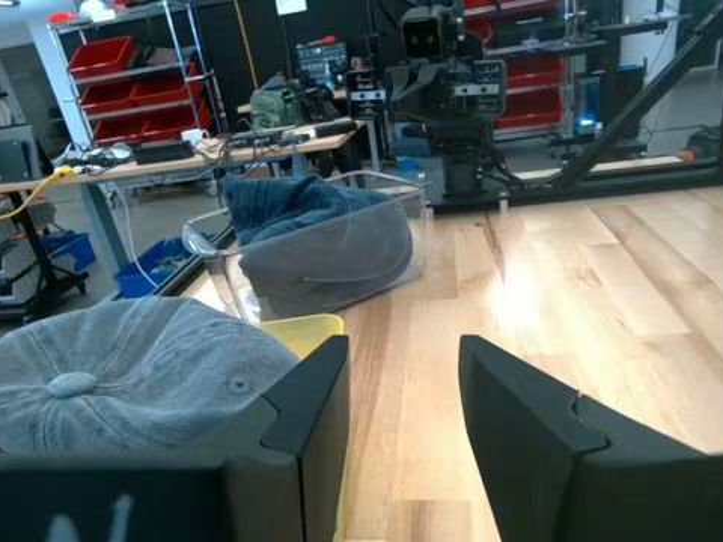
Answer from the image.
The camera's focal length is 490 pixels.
The surface at (634, 26) closer than the surface at (675, 447)? (Y/N) N
what's the real distance the surface at (389, 100) to the surface at (223, 79)
Use a full sentence. The surface at (389, 100) and the surface at (223, 79) are 4752 mm apart.
Distance of the surface at (393, 428) from camera < 180 mm? (Y/N) N
From the surface at (675, 447), how far is the surface at (634, 26)? Use a full sentence. The real-world distance between the surface at (675, 447) and the surface at (634, 26) is approximately 4262 mm.
Determine whether the surface at (56, 240) or the surface at (671, 434) is closer to the camera. Use a full sentence. Of the surface at (56, 240) and the surface at (671, 434), the shallower in depth is the surface at (671, 434).
Say the depth of the surface at (223, 79). Use a full sentence. The surface at (223, 79) appears at a camera distance of 4767 mm.
